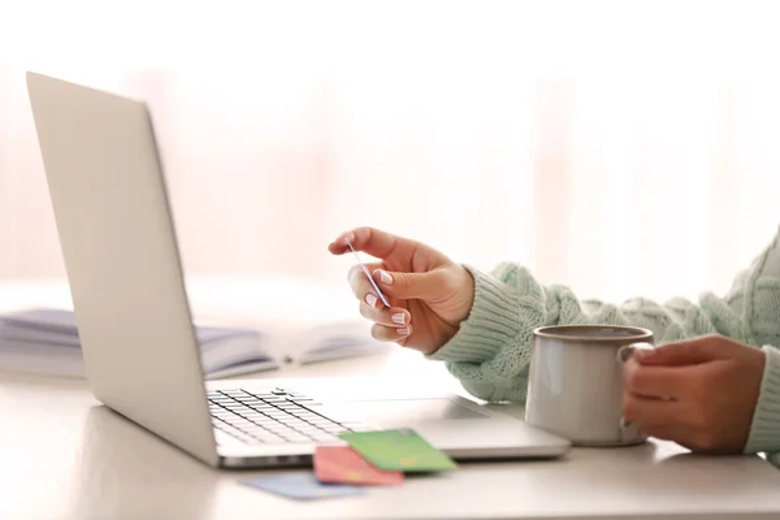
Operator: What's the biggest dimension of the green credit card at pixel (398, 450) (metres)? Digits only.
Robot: 0.08
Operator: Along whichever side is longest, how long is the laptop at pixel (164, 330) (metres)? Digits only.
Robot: 0.46
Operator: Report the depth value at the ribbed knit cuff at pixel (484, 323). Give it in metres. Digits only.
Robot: 1.58
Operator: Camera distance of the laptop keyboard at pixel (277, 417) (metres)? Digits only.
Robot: 1.42
